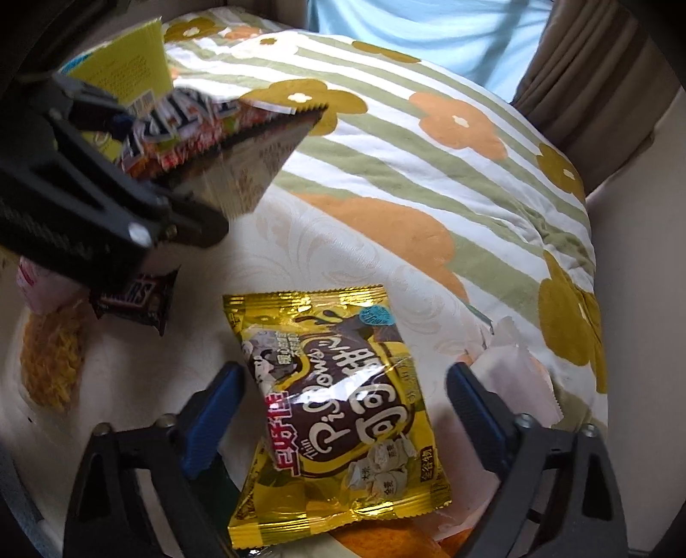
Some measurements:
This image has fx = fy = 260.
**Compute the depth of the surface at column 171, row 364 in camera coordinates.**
Around 5 inches

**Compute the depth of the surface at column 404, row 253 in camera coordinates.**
Around 12 inches

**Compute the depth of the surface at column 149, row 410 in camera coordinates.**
Around 4 inches

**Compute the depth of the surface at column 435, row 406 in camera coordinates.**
Around 5 inches

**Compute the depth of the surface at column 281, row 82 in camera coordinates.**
Around 19 inches

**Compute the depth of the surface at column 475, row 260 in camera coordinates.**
Around 13 inches

